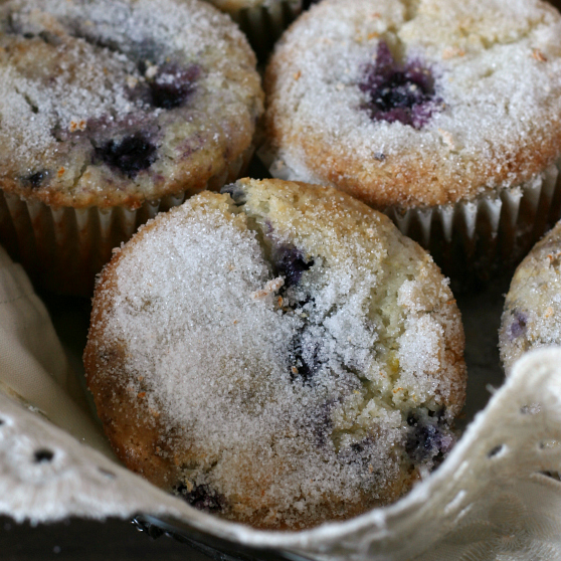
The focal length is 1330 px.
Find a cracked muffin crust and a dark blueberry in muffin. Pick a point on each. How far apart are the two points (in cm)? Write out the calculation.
Cracked muffin crust: pixel (277, 354), depth ~ 24.9 cm
Dark blueberry in muffin: pixel (398, 89), depth ~ 28.7 cm
Difference across the image ~ 5.8 cm
Depth difference = 28.7 - 24.9 = 3.8 cm
Distance = sqrt(difference across the image**2 + depth difference**2) = sqrt(5.8**2 + 3.8**2) = 6.9 cm
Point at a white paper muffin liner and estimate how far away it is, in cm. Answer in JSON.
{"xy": [486, 215], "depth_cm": 28.0}
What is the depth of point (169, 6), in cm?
30.1
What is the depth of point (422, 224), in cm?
27.8
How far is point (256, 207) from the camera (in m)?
0.266
